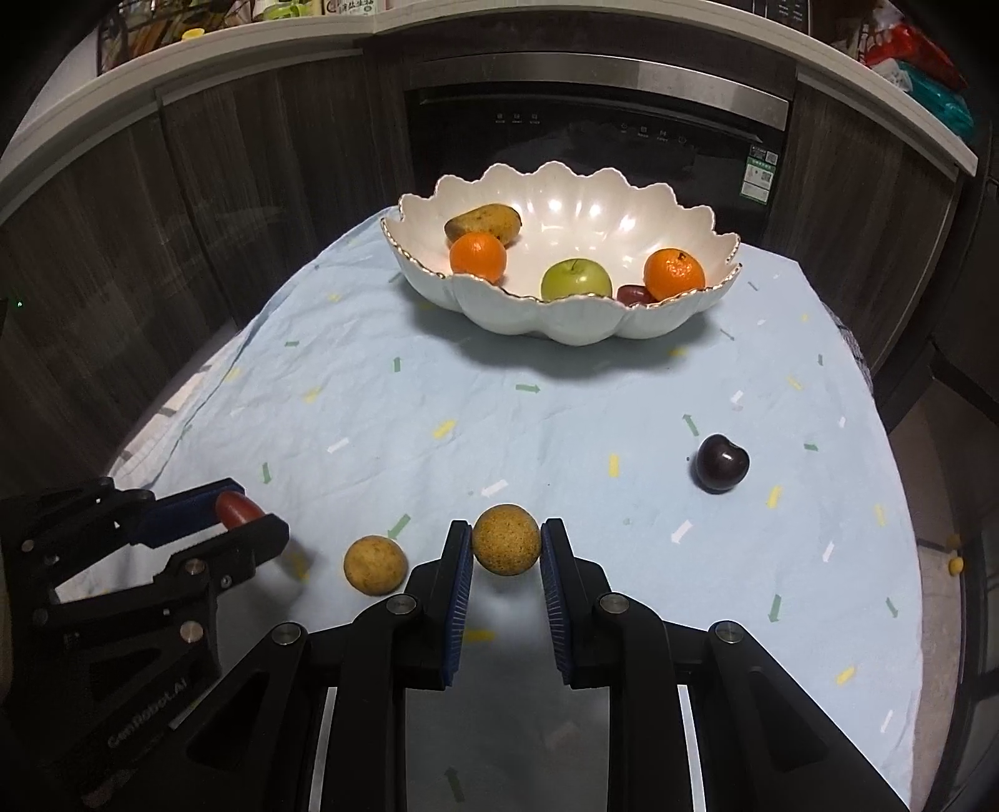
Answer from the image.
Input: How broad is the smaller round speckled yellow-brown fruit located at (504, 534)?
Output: Approx. 2.0 centimeters.
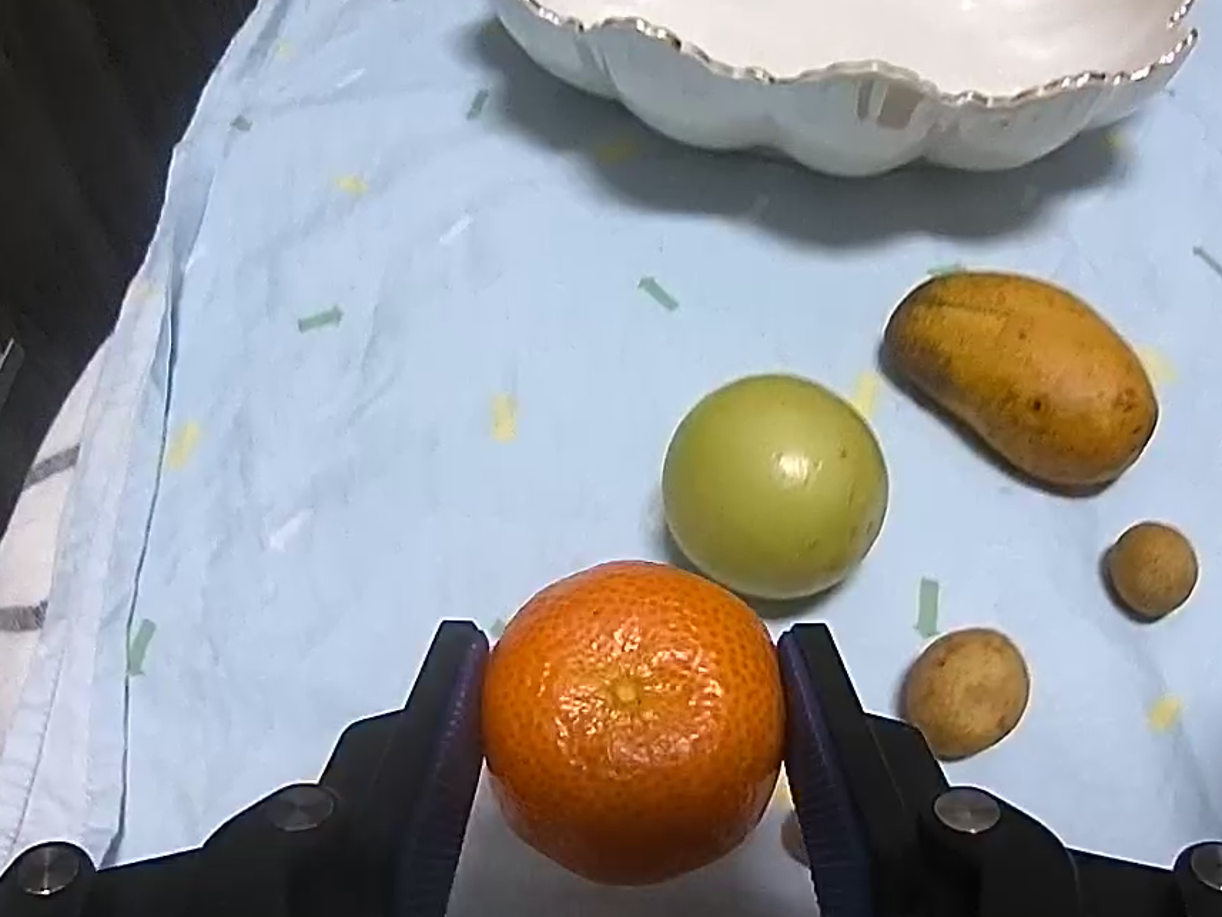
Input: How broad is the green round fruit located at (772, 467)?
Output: Approx. 4.6 centimeters.
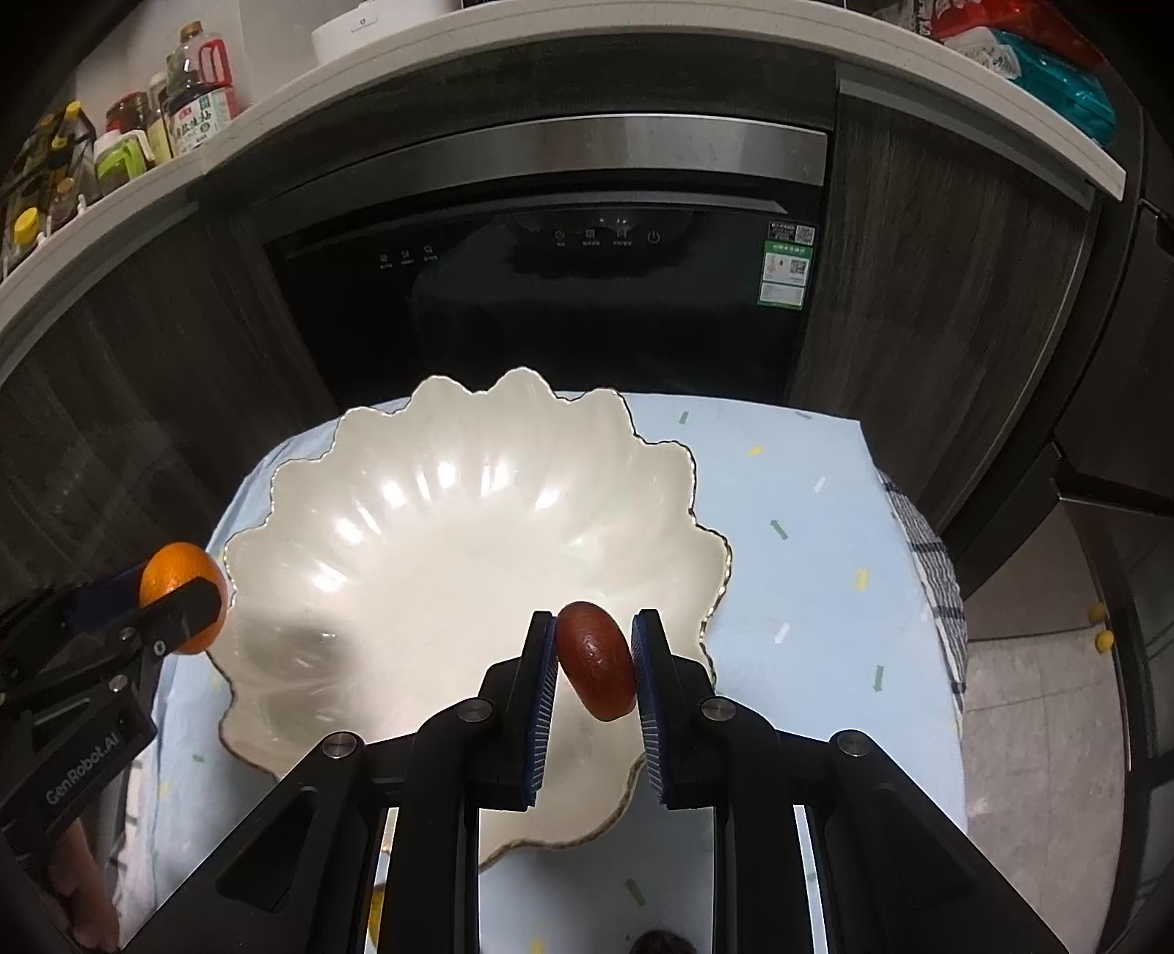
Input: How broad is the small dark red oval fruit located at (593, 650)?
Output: Approx. 1.8 centimeters.
